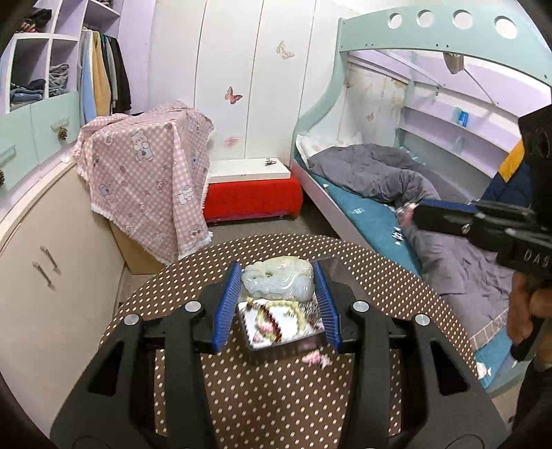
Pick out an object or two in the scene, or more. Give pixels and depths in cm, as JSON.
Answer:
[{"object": "pale jade carving", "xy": [278, 280], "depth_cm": 11.3}, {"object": "bench", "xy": [397, 287], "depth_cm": 31.5}, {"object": "dark box", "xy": [283, 328], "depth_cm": 24.6}]

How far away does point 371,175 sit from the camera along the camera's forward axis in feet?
3.905

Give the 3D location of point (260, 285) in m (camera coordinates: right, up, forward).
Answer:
(-0.009, -0.039, 0.112)

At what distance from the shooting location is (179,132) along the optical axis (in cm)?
74.2

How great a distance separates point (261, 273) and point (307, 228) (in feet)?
4.916

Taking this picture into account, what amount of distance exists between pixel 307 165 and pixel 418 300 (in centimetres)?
125.9

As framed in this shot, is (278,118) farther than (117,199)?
Yes

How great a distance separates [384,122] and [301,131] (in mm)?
891

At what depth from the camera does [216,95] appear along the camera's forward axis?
1287 millimetres

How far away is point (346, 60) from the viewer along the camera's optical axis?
1.320m

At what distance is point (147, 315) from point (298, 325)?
209mm

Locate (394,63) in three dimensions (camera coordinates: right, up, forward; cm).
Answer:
(108.0, 138.0, 137.5)

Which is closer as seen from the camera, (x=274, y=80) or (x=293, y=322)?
(x=293, y=322)

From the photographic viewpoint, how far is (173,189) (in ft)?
2.558

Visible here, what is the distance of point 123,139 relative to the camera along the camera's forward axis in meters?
0.652

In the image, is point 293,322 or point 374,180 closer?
point 293,322

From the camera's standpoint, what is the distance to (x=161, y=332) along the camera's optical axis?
0.061 m

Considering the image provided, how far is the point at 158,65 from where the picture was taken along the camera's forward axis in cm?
101.5
